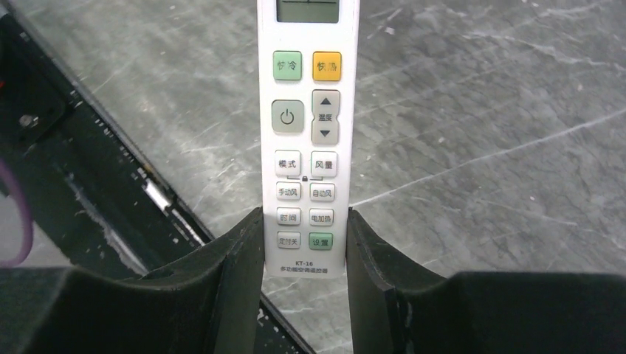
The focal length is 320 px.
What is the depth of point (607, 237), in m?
0.29
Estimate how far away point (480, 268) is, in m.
0.30
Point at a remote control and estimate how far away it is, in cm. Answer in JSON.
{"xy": [307, 27], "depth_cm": 10.9}
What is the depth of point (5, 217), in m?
0.32
